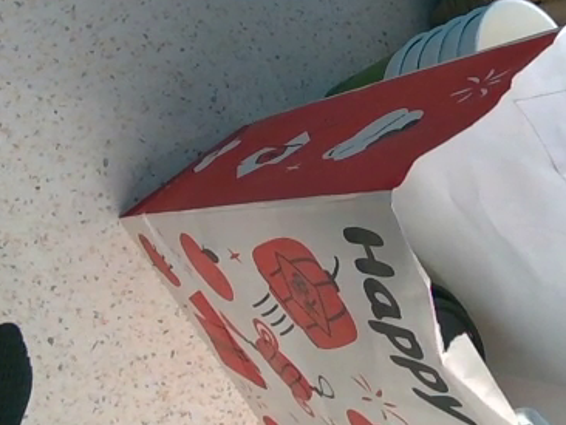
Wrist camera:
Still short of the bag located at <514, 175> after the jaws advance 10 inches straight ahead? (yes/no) No
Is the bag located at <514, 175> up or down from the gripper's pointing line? Down
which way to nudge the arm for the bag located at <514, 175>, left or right right
